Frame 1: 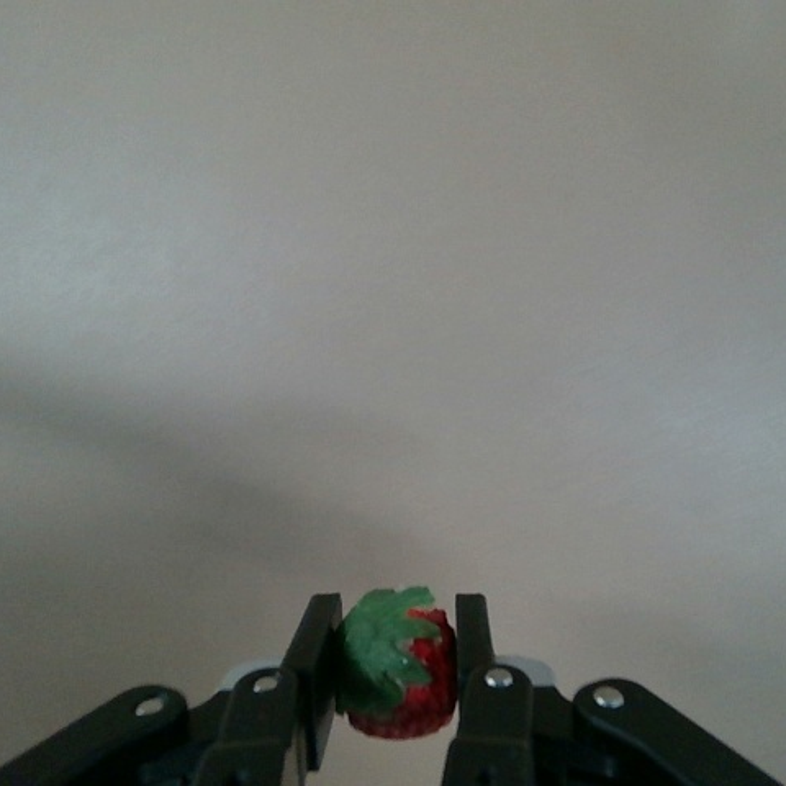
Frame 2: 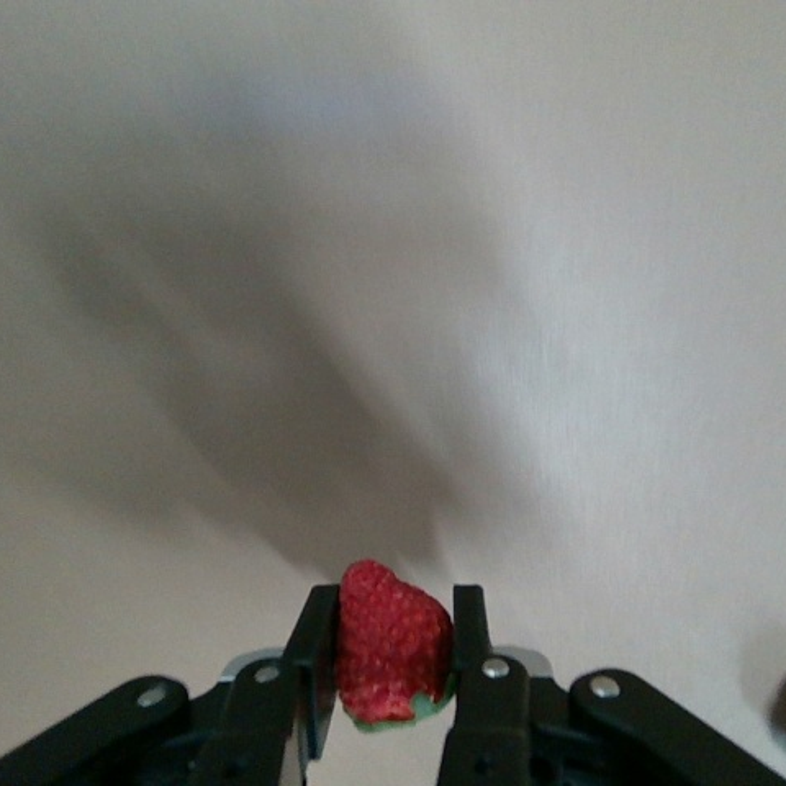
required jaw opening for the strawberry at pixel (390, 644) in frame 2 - 0.025 metres
